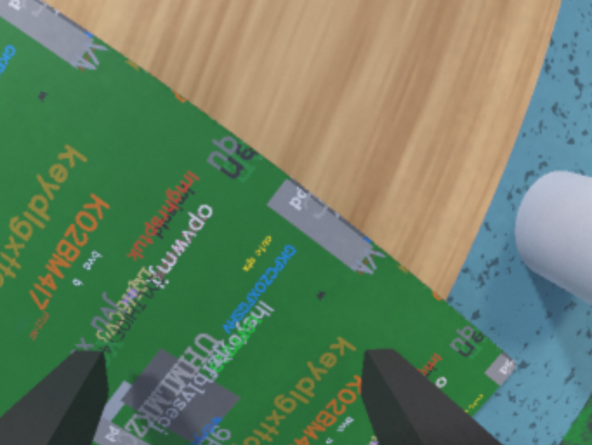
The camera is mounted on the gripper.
[request] distance camera the surface at 134,110
Report lengths in centimetres.
[reply] 12.0
[request] Along the viewing direction, how far away is the book at 143,265, in centimetres?
[reply] 12.9
[request] What's the depth of the surface at 230,112 in this frame, in centimetres?
[reply] 13.6
